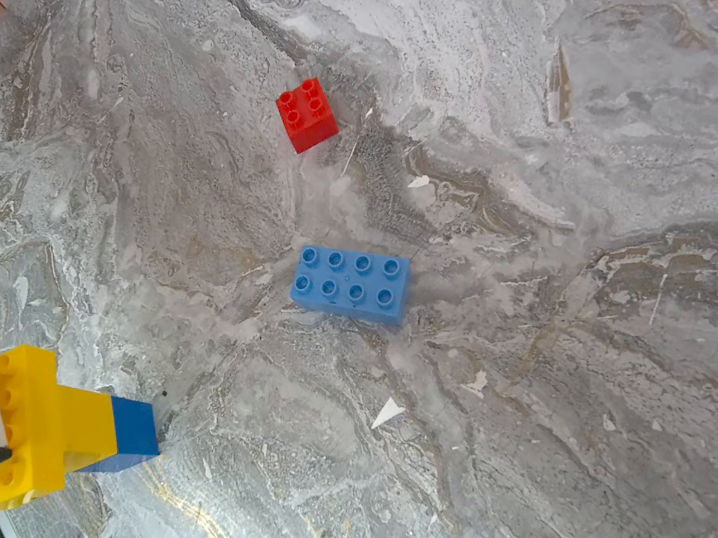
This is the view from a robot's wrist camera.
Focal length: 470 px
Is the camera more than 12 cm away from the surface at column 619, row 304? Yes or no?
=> yes
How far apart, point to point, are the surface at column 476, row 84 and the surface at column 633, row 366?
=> ~18.5 cm
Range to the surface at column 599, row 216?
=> ~27.3 cm
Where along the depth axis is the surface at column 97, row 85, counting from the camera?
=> ~40.9 cm
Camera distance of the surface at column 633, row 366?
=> ~24.3 cm
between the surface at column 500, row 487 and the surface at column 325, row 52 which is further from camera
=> the surface at column 325, row 52
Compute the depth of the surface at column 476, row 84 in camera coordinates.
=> ~32.1 cm
